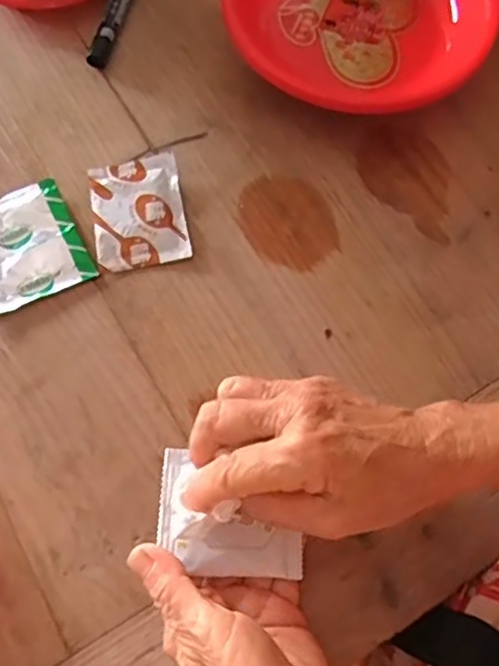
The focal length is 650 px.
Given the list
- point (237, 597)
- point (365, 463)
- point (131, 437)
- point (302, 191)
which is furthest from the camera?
point (302, 191)

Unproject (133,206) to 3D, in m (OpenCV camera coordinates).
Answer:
(-0.076, -0.084, 0.431)

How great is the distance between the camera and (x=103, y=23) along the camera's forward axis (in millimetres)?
467

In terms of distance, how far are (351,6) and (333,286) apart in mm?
220

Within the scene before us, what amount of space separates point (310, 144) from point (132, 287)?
0.527 ft

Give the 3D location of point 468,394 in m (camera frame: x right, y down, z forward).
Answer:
(0.136, 0.037, 0.403)

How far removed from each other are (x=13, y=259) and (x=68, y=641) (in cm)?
22.6

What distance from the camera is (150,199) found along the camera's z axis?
429 millimetres

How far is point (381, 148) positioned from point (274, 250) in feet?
0.36

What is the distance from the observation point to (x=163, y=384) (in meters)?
0.40

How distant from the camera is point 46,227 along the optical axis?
429mm

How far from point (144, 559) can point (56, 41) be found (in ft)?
1.21

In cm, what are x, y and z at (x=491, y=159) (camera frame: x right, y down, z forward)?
(17.3, -12.4, 45.5)

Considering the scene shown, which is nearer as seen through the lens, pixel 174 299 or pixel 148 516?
pixel 148 516

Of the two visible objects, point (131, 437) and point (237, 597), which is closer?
point (237, 597)

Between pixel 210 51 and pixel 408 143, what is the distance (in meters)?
0.16

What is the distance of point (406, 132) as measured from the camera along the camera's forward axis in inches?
18.00

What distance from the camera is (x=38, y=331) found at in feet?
1.35

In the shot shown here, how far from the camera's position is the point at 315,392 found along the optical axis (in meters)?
0.31

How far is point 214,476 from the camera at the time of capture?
0.31 m

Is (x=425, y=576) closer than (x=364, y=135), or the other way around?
(x=425, y=576)

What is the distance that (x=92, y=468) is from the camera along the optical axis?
0.39 metres

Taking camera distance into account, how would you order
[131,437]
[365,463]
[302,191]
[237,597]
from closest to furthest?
[365,463] → [237,597] → [131,437] → [302,191]
